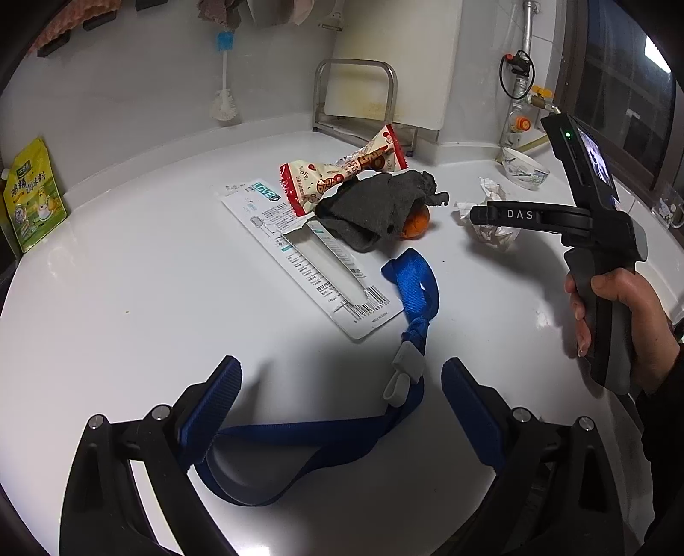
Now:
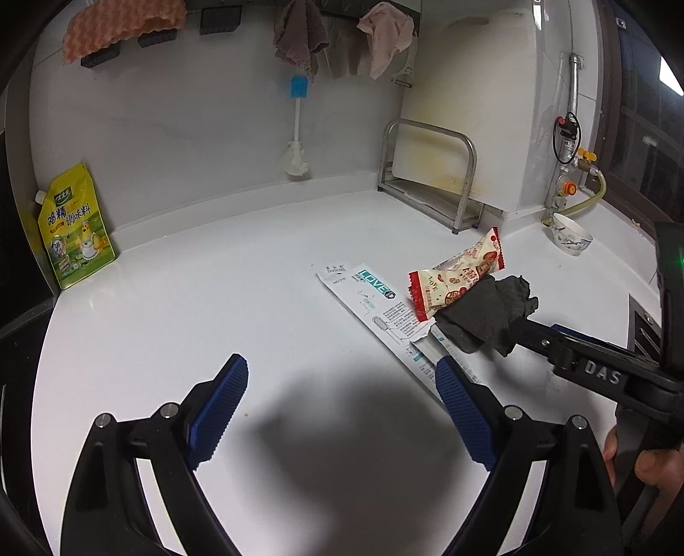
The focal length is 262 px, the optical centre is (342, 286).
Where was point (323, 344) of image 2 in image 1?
[206, 248]
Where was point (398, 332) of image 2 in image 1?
[272, 226]
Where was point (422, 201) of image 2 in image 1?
[351, 133]
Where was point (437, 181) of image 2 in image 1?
[363, 112]
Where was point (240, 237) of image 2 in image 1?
[168, 178]
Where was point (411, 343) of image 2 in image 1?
[282, 235]
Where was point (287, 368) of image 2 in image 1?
[170, 269]
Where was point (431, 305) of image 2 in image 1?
[304, 195]
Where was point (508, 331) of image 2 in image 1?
[395, 213]
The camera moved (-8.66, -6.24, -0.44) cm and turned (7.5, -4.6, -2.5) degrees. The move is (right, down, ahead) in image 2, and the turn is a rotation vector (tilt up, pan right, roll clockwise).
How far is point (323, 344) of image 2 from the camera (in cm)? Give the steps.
Match in image 1: (206, 248)
Lens distortion: too large to triangulate
Depth ~ 22.8 cm
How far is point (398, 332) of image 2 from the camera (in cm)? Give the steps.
Match in image 1: (272, 226)
Lens distortion: small
With the camera's turn undone = (272, 226) rotated by (-7.5, 4.6, 2.5) degrees = (297, 260)
Disparity in x = 297 - 398 = -101 px
Pixels from centre = 297 - 342 = -45 px
Depth = (focal length * move right - pixels from centre * move ahead) / disparity = (262 * (-8.66) - (-45) * (-0.44)) / (-101) = (-2268.92 - 19.8) / (-101) = -2288.72 / (-101) = 22.7 cm
